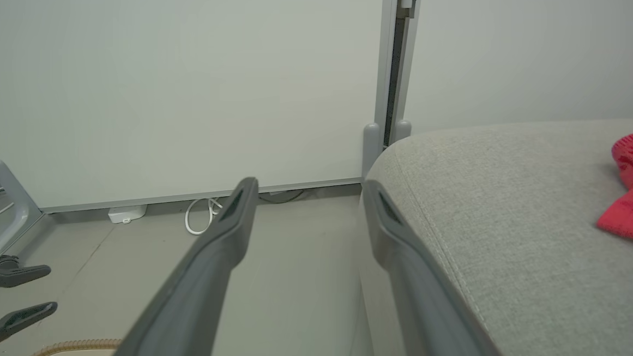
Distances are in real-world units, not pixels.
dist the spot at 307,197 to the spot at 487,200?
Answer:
603 mm
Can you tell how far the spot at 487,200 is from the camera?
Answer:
242 mm
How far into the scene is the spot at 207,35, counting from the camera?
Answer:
514 mm
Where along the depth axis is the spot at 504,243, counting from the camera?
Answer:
204 mm
